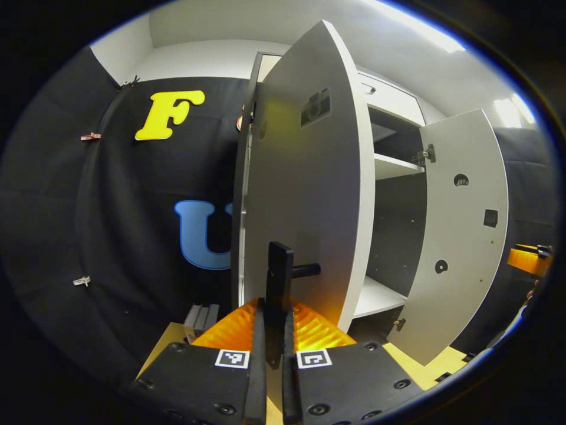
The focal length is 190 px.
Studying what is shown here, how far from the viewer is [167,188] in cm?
61.8

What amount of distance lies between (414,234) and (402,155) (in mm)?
300

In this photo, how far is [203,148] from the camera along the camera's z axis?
25.79 inches

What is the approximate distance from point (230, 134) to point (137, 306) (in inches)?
38.37

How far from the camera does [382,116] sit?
410 millimetres

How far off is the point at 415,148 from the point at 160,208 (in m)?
0.927

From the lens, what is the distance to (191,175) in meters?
0.645

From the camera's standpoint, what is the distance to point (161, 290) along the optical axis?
2.006 ft

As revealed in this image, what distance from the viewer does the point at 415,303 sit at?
0.402m

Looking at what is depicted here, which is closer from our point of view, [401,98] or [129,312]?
[401,98]

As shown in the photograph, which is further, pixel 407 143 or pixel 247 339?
pixel 407 143

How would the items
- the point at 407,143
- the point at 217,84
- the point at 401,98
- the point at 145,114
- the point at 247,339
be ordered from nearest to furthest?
the point at 247,339
the point at 401,98
the point at 407,143
the point at 145,114
the point at 217,84

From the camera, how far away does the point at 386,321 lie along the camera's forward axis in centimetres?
48.5

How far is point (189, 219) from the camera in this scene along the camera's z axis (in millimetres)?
646

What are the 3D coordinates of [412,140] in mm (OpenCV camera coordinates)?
(426, -265, 467)

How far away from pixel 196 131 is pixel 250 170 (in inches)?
20.76

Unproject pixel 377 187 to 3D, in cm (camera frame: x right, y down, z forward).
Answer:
(38.9, -11.7, 69.9)

